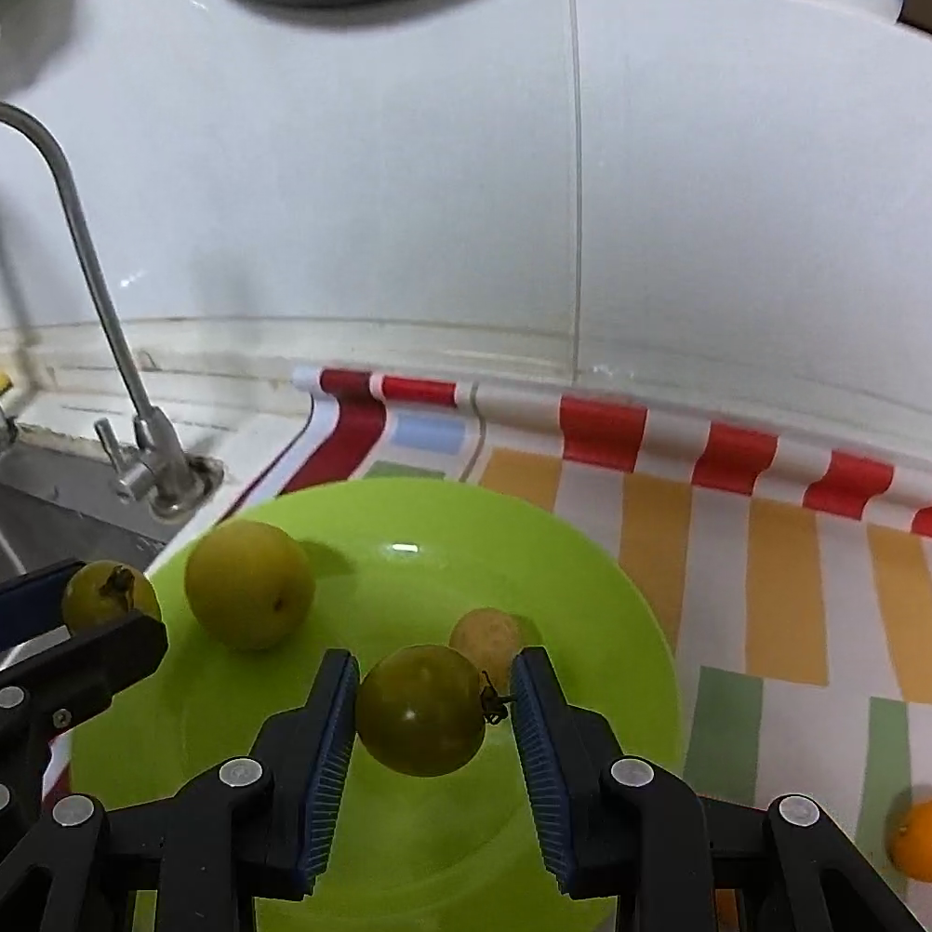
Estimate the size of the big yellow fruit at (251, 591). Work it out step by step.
Real size: about 4.9 cm
Edge pixels: (229, 525), (271, 649)
Size in the image = sqrt((271 - 229)^2 + (649 - 525)^2) = 131 px
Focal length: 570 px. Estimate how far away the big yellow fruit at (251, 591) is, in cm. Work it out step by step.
Depth = focal length * real size / size in the image = 570 * 4.9 / 131 = 21.3 cm
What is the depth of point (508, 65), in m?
0.193
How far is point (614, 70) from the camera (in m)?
0.179
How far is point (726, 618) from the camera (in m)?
0.213
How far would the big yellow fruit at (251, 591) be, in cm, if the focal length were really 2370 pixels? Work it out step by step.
Depth = focal length * real size / size in the image = 2370 * 4.9 / 131 = 88.6 cm
